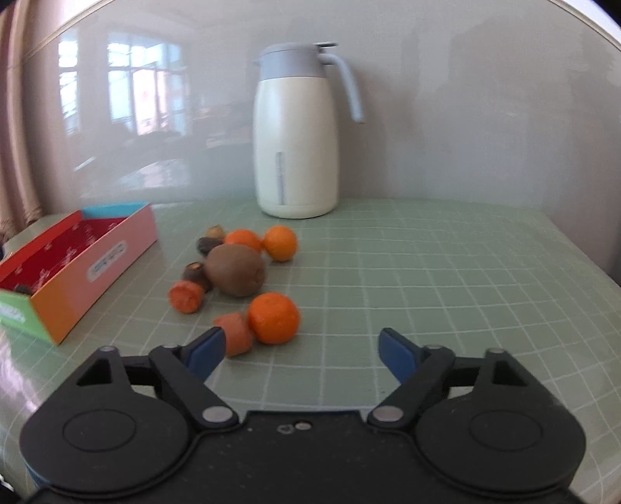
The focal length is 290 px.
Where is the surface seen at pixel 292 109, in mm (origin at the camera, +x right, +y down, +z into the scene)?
(-17, -208, 350)

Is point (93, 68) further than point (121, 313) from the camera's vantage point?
Yes

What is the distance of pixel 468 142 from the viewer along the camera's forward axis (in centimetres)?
44.2

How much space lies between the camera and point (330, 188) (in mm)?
419

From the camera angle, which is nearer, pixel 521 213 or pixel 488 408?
pixel 488 408

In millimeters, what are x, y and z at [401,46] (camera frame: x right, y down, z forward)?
(167, -378, 376)

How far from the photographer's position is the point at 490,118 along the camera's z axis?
1.350ft

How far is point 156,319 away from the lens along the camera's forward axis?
0.24 m

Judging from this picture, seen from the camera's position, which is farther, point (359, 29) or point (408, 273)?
point (359, 29)

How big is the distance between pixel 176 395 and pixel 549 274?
1.307 ft

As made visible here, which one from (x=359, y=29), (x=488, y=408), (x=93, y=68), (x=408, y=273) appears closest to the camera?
(x=488, y=408)

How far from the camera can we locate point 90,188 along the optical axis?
568 millimetres

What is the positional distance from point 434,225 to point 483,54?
36.1 centimetres

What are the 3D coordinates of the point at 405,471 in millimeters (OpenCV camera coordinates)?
(18, 37, 40)

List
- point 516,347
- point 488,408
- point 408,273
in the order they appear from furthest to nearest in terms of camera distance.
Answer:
point 408,273
point 516,347
point 488,408

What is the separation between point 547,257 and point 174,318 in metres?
0.47

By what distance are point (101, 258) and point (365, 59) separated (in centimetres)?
49.5

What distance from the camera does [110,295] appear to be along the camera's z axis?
267 millimetres

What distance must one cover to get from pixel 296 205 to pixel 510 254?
0.31 metres

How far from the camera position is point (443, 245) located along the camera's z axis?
0.34 meters

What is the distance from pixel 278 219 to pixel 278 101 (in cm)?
17.3

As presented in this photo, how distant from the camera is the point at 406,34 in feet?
1.19

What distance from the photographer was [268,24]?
0.38 m
